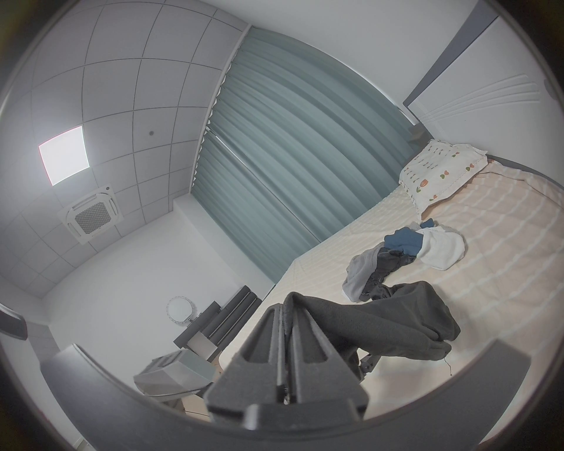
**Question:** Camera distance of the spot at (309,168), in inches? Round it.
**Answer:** Depth: 66 in.

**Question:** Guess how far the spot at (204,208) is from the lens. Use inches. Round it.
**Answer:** It's 127 in away.

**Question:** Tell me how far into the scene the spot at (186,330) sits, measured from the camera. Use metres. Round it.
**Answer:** Estimated at 1.91 m.

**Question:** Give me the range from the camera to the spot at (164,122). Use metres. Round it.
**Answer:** Depth: 1.48 m.

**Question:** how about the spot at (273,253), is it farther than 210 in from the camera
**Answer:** Nope

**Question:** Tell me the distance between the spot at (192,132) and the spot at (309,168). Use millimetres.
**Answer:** Just about 1987 mm.

